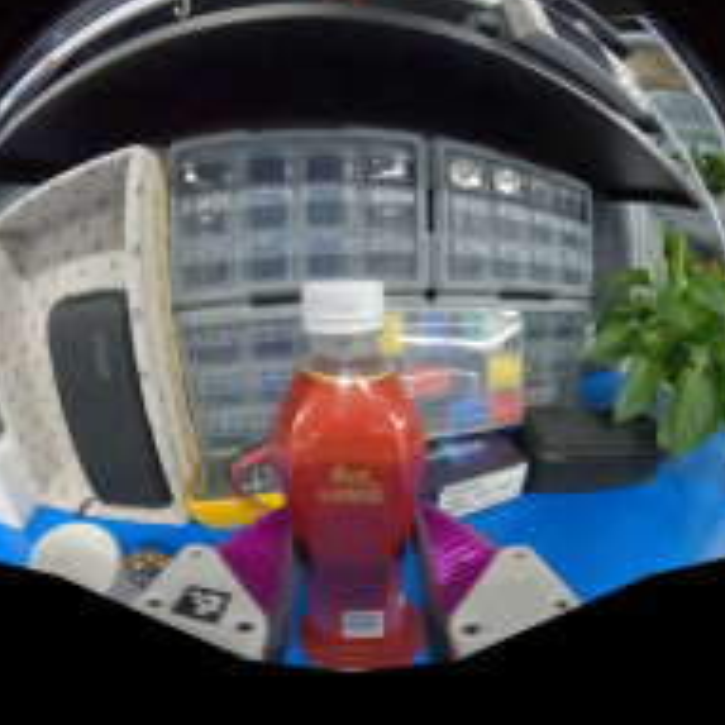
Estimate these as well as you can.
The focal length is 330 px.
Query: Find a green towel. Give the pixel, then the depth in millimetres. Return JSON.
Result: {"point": null, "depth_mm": null}
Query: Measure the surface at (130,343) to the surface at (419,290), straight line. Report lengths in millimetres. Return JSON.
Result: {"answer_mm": 289}
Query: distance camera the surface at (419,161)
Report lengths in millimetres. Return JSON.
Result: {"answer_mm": 313}
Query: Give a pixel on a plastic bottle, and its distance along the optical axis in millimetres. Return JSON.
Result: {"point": [351, 480], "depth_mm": 101}
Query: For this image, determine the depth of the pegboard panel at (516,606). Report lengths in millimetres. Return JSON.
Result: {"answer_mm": null}
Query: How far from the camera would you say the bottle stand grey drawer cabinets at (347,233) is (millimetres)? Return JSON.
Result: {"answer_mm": 323}
